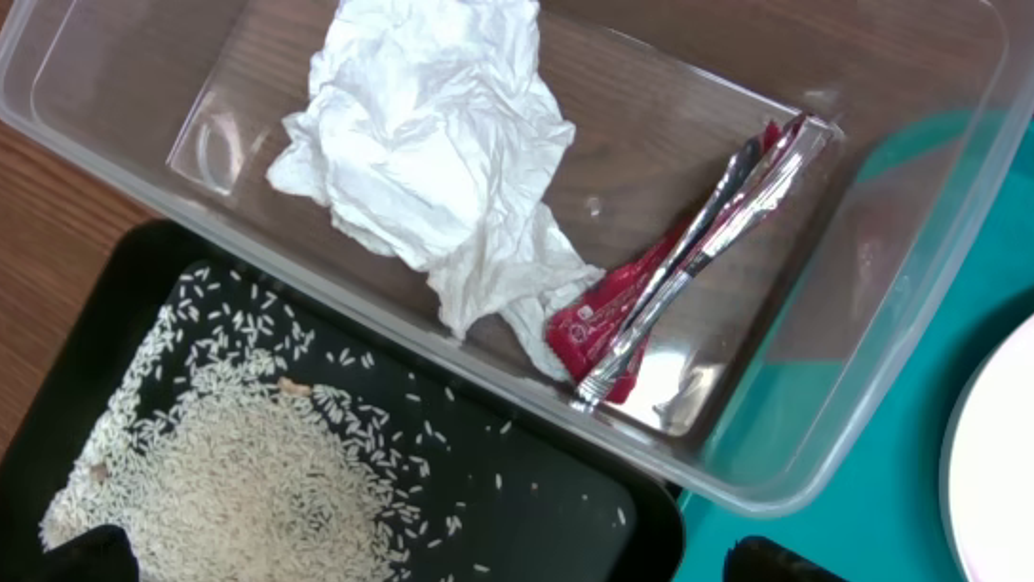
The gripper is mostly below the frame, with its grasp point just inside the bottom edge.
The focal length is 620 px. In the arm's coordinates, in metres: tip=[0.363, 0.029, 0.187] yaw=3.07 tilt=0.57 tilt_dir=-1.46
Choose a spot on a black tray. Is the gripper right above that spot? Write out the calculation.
Black tray: pixel (542, 533)
Going straight down, the gripper lands at: (479, 459)
Gap right in the image ≈ 0.028 m
Gap up in the image ≈ -0.033 m
Image right, in the arm's axes = (cos(yaw), sin(yaw)) = (cos(3.07), sin(3.07)) = (-0.997, 0.072)
Image up, in the arm's axes = (-sin(yaw), cos(yaw)) = (-0.072, -0.997)
Move = gap right × image right + gap up × image up = 0.028 × (-0.997, 0.072) + (-0.033) × (-0.072, -0.997) = (-0.026, 0.035) m
Goal = tip + move = (0.363, 0.029) + (-0.026, 0.035) = (0.337, 0.064) m
Length of the move = √((-0.026)² + 0.035²) = 0.044 m
Lined up (within 0.02 m)? 0.044 ≥ 0.02, so no
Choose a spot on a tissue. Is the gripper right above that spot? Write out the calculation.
Tissue: pixel (428, 134)
Going straight down, the gripper lands at: (479, 459)
Gap right in the image ≈ -0.021 m
Gap up in the image ≈ 0.142 m
Image right, in the arm's axes = (cos(yaw), sin(yaw)) = (cos(3.07), sin(3.07)) = (-0.997, 0.072)
Image up, in the arm's axes = (-sin(yaw), cos(yaw)) = (-0.072, -0.997)
Move = gap right × image right + gap up × image up = -0.021 × (-0.997, 0.072) + 0.142 × (-0.072, -0.997) = (0.011, -0.143) m
Goal = tip + move = (0.363, 0.029) + (0.011, -0.143) = (0.374, -0.114) m
Length of the move = √(0.011² + (-0.143)²) = 0.143 m
Lined up (within 0.02 m)? 0.143 ≥ 0.02, so no
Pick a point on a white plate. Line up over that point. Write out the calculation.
White plate: pixel (991, 474)
Going straight down, the gripper lands at: (479, 459)
Gap right in the image ≈ 0.206 m
Gap up in the image ≈ -0.001 m
Image right, in the arm's axes = (cos(yaw), sin(yaw)) = (cos(3.07), sin(3.07)) = (-0.997, 0.072)
Image up, in the arm's axes = (-sin(yaw), cos(yaw)) = (-0.072, -0.997)
Move = gap right × image right + gap up × image up = 0.206 × (-0.997, 0.072) + (-0.001) × (-0.072, -0.997) = (-0.205, 0.016) m
Goal = tip + move = (0.363, 0.029) + (-0.205, 0.016) = (0.158, 0.045) m
Length of the move = √((-0.205)² + 0.016²) = 0.206 m
Already lined up (within 0.02 m)? 0.206 ≥ 0.02, so no
